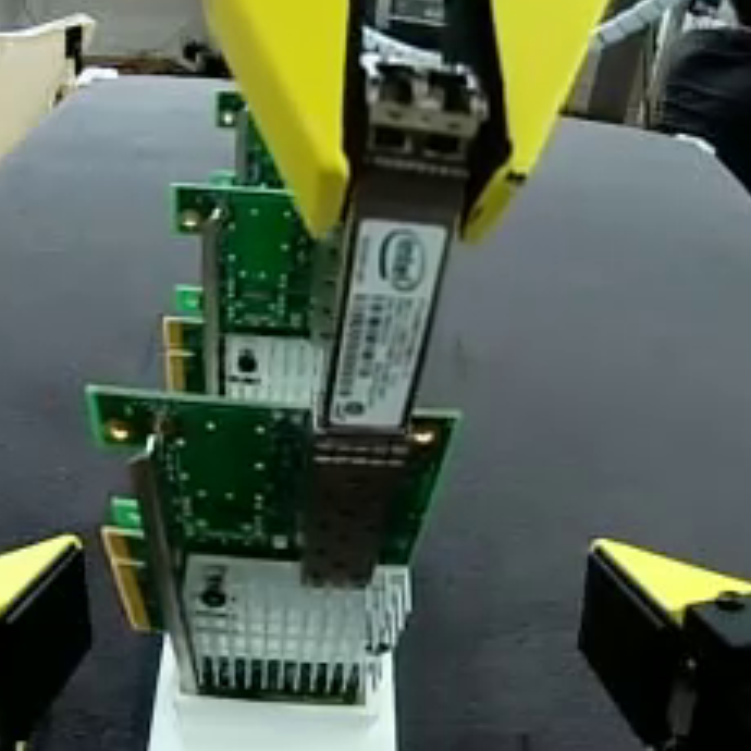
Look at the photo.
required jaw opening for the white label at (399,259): 0.01 m.
